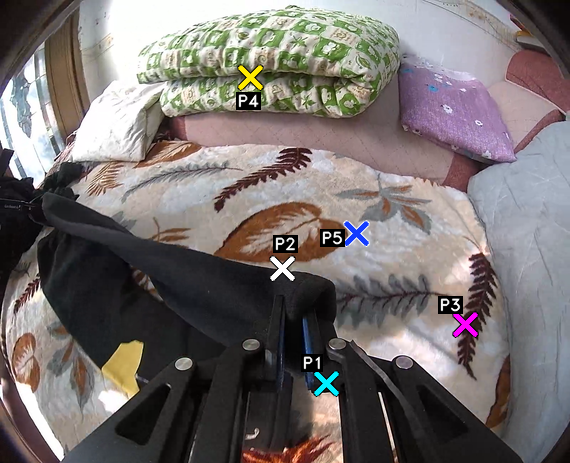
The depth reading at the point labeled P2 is 10 inches.
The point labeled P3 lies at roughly 7 inches from the camera.
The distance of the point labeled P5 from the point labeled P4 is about 13 inches.
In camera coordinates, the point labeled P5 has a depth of 11 inches.
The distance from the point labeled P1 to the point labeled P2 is 7 inches.
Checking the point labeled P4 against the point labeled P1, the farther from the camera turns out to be the point labeled P4.
